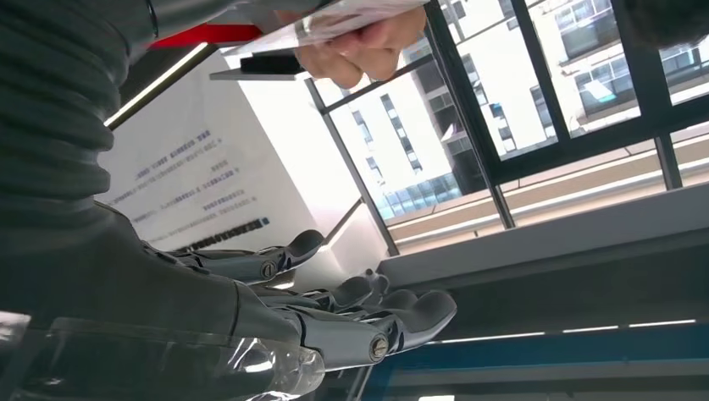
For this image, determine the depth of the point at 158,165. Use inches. approx. 113.3in
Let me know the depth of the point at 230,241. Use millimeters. approx. 2950mm
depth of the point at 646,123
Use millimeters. approx. 2297mm
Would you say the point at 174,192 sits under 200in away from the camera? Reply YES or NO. YES
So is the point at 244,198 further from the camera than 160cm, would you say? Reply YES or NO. YES
